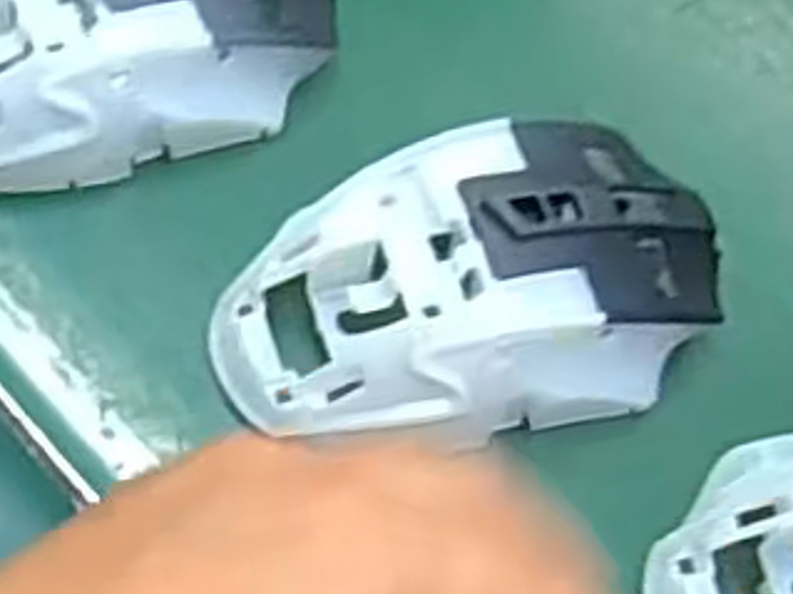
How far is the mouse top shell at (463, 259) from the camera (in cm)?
32.1
